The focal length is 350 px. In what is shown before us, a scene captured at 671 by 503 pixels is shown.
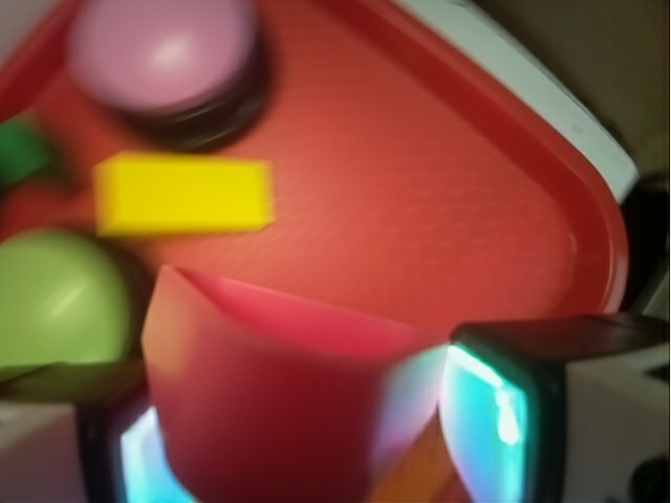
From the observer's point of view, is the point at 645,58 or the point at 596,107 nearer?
the point at 645,58

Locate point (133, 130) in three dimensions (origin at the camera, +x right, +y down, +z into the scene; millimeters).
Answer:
(-90, -61, 163)

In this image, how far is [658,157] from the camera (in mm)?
167

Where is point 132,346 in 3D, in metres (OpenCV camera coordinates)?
(-0.077, 0.037, 0.140)

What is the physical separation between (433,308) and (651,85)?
156mm

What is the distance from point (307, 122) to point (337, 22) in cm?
5.9

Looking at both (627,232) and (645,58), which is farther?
(627,232)

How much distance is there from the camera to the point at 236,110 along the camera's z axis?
16.0 centimetres

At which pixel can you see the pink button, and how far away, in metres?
(161, 52), 0.141 metres

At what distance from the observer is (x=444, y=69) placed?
16.4 cm

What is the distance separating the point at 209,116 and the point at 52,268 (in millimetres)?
92

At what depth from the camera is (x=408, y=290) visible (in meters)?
0.169

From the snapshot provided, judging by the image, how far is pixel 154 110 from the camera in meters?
0.144

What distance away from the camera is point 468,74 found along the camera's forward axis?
160 mm

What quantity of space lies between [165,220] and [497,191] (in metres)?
0.162

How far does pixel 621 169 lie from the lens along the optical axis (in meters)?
0.177

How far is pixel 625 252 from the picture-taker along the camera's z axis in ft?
0.509
